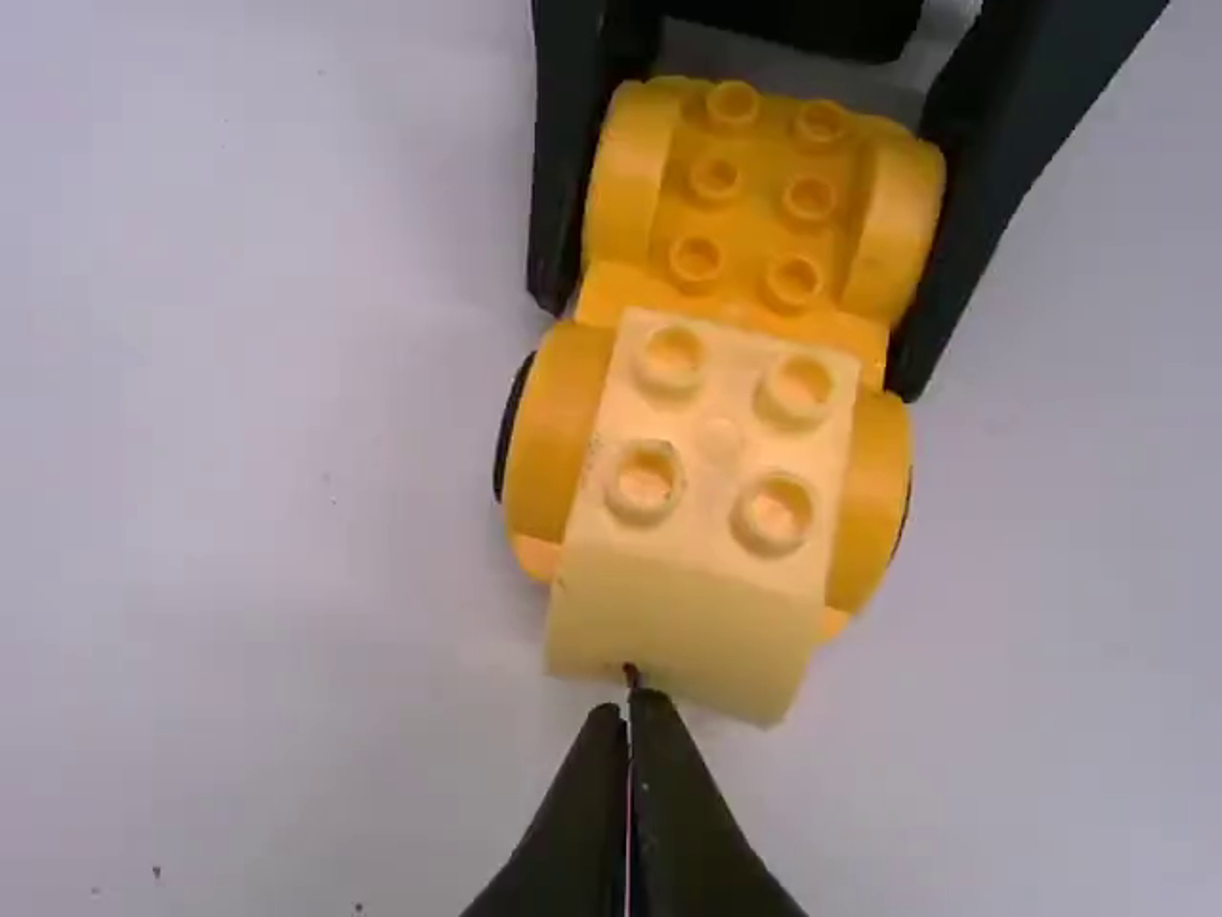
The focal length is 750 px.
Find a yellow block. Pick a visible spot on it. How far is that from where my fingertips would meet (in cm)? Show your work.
Where the fingertips would meet: at (631, 736), depth ≈ 9.5 cm
Yellow block: at (697, 543), depth ≈ 9.1 cm
Forward = object depth − fingertip depth = 9.1 − 9.5 = -0.4 cm
Right of the fingertips ≈ 0.8 cm
Down from the fingertips ≈ -2.5 cm
Total distance = √(forward² + right² + down²) = √((-0.4)² + 0.8² + (-2.5)²) = 2.7 cm
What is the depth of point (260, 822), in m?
0.117
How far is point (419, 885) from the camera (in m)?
0.115
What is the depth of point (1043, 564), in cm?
13.4
